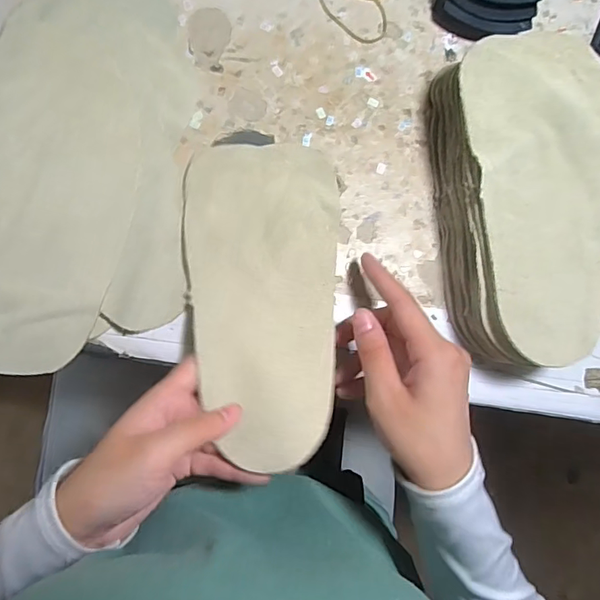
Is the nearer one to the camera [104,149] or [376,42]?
[104,149]

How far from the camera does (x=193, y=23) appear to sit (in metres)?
0.33

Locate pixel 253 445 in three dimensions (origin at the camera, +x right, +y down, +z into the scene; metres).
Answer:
(-0.027, 0.084, 0.278)

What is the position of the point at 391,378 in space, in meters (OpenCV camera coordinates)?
(0.053, 0.045, 0.277)

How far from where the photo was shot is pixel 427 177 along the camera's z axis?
34.4 centimetres

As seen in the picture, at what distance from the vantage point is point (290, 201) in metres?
0.32

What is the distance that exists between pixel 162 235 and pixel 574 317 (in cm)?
26.4

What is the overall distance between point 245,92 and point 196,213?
0.308 feet

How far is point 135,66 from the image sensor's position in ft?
1.00

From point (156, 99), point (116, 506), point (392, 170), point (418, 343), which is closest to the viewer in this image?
point (116, 506)

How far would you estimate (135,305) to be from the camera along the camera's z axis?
0.30 m

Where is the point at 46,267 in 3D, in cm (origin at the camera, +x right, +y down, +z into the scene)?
(-14.8, -1.9, 28.6)

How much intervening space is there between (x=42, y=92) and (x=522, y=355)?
0.33m

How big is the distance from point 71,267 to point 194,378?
98 mm

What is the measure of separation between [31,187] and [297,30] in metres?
0.21

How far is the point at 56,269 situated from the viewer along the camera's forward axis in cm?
28.7

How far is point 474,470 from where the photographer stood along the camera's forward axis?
273mm

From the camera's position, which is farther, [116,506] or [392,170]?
[392,170]

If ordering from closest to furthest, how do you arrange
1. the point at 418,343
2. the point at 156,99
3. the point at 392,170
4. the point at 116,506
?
the point at 116,506 < the point at 418,343 < the point at 156,99 < the point at 392,170

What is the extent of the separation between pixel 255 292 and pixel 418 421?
0.413 ft

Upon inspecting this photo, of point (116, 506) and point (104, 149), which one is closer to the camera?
point (116, 506)

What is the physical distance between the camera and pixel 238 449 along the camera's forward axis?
0.918 ft

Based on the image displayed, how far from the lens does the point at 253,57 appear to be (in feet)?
1.11
